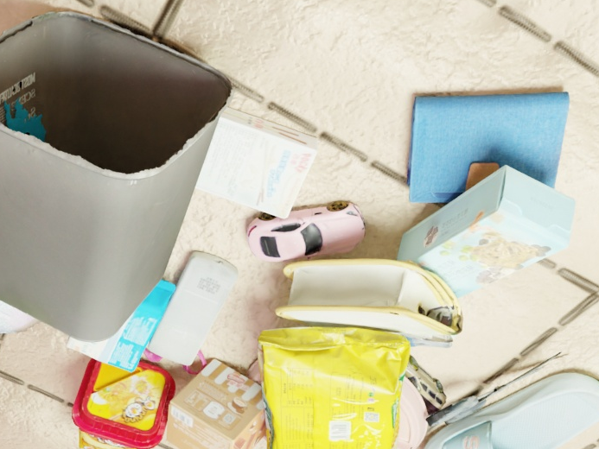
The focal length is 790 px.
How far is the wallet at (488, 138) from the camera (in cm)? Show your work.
Edges: (409, 150), (562, 146)
Physical size across the line of sight ≈ 14.1 cm
Size in the image = √((562 − 409)² + (150 − 146)²) = 153 px
Distance = focal length × physical size / size in the image = 790 × 14.1 / 153 = 72.8 cm
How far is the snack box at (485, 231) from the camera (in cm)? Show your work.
Edges: (397, 258), (574, 201)
Physical size across the line of sight ≈ 17.4 cm
Size in the image = √((574 − 397)² + (258 − 201)²) = 186 px
Distance = focal length × physical size / size in the image = 790 × 17.4 / 186 = 73.9 cm
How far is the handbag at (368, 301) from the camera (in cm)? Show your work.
Edges: (284, 273), (458, 305)
Physical size across the line of sight ≈ 18.6 cm
Size in the image = √((458 − 284)² + (305 − 273)²) = 177 px
Distance = focal length × physical size / size in the image = 790 × 18.6 / 177 = 83.0 cm
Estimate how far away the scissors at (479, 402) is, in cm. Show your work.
Edges: (426, 420), (562, 355)
Physical size across the line of sight ≈ 17.4 cm
Size in the image = √((562 − 426)² + (420 − 355)²) = 151 px
Distance = focal length × physical size / size in the image = 790 × 17.4 / 151 = 91.0 cm
